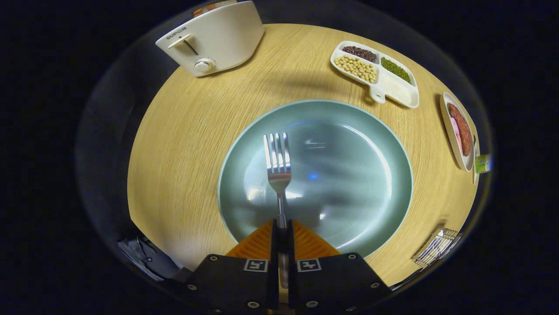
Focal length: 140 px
Say whether the steel fork at 277,164 is located less than 300 millimeters from the camera that shot this.
yes
Not the pixel distance, the real one: how far is the large grey-green plate at 371,175 from the steel fork at 277,164?
Approximately 105 millimeters.
Identify whichever of the spot at 284,102 and the large grey-green plate at 371,175 lies farther from the camera.
The spot at 284,102 is deeper.
Give me the depth of the white divided dish at 375,72.
Somewhere near 147 millimeters.
what's the real distance the white divided dish at 375,72 to the spot at 192,218
380 millimeters
camera distance: the spot at 254,139 less than the spot at 275,80?
yes
How far is the spot at 308,153 beyond the spot at 306,243 as seen from the camera?
Just about 59 millimeters.
